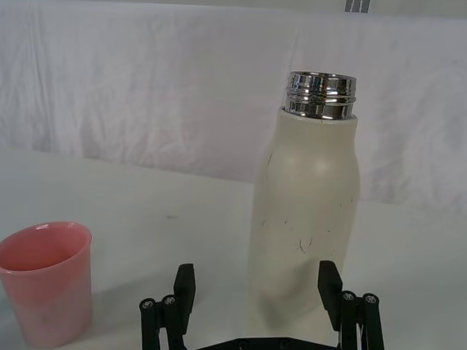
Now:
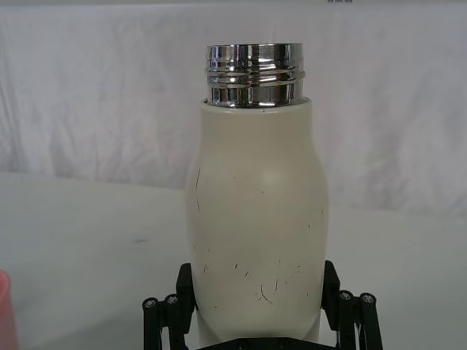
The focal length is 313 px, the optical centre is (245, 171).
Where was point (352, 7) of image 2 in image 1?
[369, 18]
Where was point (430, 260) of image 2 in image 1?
[425, 247]
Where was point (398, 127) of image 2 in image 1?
[404, 129]
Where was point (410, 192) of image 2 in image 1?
[411, 188]
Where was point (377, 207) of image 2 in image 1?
[381, 201]
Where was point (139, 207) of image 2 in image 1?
[166, 190]
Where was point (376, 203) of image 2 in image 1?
[380, 198]
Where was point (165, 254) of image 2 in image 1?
[194, 230]
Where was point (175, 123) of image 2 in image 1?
[199, 114]
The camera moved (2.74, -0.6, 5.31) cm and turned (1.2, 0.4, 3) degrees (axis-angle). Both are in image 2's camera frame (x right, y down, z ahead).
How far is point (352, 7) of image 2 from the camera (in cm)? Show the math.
In image 1: (369, 18)
Lens distortion: small
With the camera's turn undone = (369, 18) rotated by (-1.2, -0.4, -3) degrees = (357, 20)
Disparity in y = 20 - 7 = 13 px
Pixels from centre = 20 - 171 = -151 px
Depth = (focal length · move down - pixels from centre · move ahead) / disparity = (313 · (-0.6) - (-151) · 5.31) / 13 = (-187.8 - (-801.81)) / 13 = 614.01 / 13 = 47.2 cm
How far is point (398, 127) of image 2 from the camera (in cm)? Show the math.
In image 1: (404, 129)
Lens distortion: small
With the camera's turn undone = (404, 129) rotated by (-1.2, -0.4, -3) degrees = (399, 128)
Disparity in x = 399 - 398 = 1 px, too small to triangulate
Estimated depth ≈ 50.4 cm
